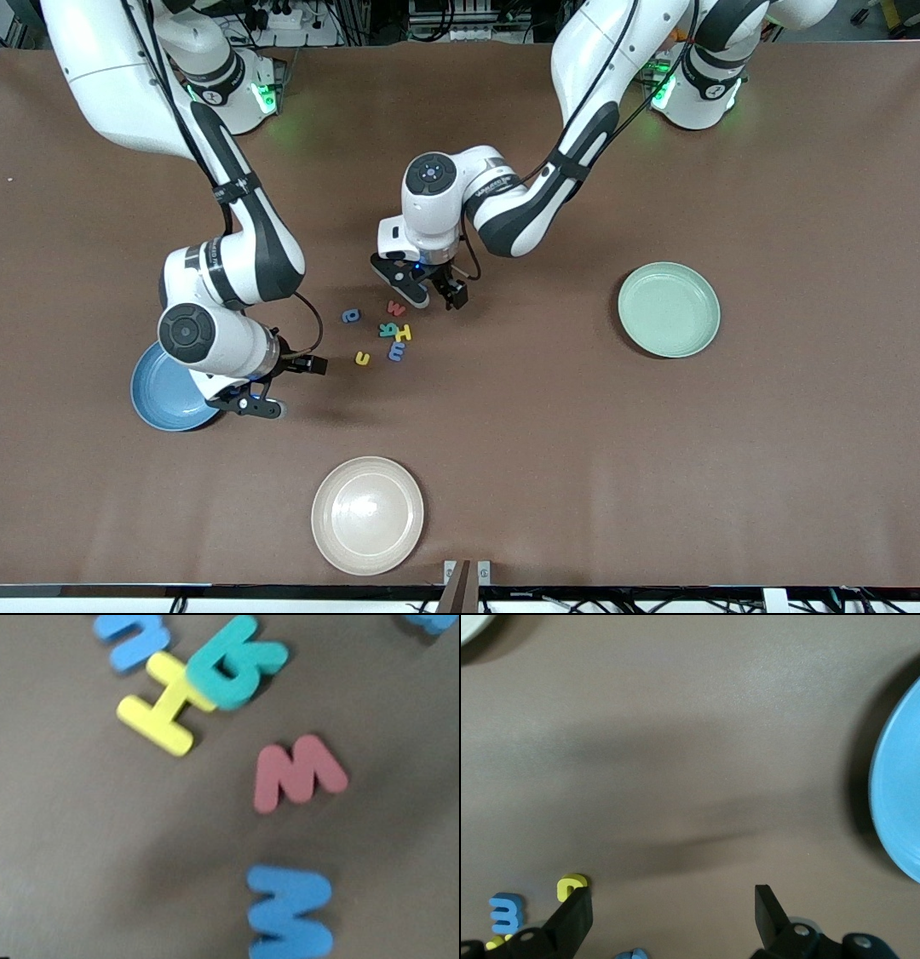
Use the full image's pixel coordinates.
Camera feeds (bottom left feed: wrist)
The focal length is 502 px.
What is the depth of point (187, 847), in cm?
19.7
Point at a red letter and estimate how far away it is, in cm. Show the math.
Location: (299, 773)
Opposite edges: (254, 783), (335, 760)
Size in the image = √((335 − 254)² + (783 − 760)²) = 84 px
Actual size ≈ 3.1 cm
Distance = focal length × actual size ÷ size in the image = 502 × 3.1 ÷ 84 = 18.5 cm
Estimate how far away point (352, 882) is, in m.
0.20
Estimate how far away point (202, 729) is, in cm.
19.7
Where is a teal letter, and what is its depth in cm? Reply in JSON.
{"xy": [228, 661], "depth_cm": 18.6}
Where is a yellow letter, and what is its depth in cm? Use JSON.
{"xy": [162, 703], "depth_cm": 18.9}
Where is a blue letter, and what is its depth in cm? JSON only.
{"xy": [289, 918], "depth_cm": 19.0}
